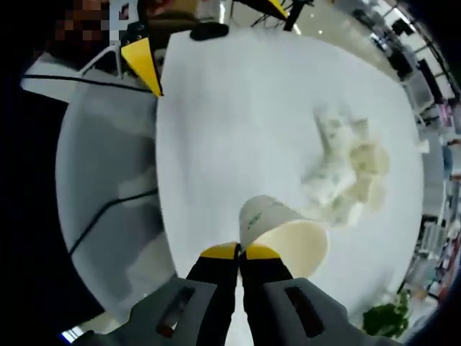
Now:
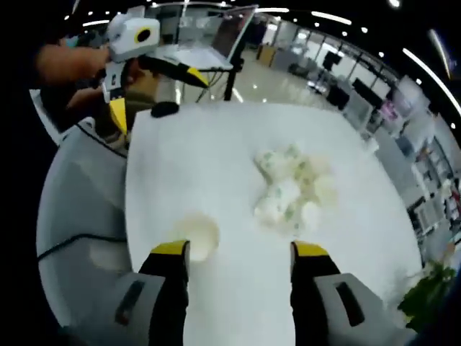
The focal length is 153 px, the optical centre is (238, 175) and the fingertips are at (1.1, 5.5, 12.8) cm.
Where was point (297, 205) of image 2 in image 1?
[349, 199]
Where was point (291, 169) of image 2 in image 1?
[352, 146]
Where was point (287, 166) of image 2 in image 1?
[351, 142]
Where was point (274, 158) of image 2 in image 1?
[341, 131]
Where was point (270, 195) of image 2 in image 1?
[326, 176]
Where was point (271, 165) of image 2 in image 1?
[336, 137]
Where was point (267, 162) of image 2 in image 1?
[333, 132]
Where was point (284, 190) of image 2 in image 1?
[342, 178]
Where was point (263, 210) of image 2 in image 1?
[313, 189]
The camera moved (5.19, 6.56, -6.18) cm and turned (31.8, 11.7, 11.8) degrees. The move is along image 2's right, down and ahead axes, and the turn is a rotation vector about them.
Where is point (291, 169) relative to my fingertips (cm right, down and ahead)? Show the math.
Match in image 1: (352, 146)
Lens distortion: too large to triangulate
Depth by eye: about 32.9 cm
Right of the camera: about 11.9 cm
Down from the camera: about -1.2 cm
From the fingertips = (right, down, depth) - fingertips = (11.9, -1.2, 32.9) - (1.1, 5.5, 12.8) = (10.8, -6.7, 20.1) cm
Between the fingers? no
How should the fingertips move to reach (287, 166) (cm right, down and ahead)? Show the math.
Match in image 1: (351, 142)
Lens distortion: too large to triangulate
Depth by eye: about 32.4 cm
Right of the camera: about 10.7 cm
Down from the camera: about -2.0 cm
From the fingertips = (right, down, depth) - fingertips = (10.7, -2.0, 32.4) - (1.1, 5.5, 12.8) = (9.6, -7.5, 19.6) cm
Between the fingers? no
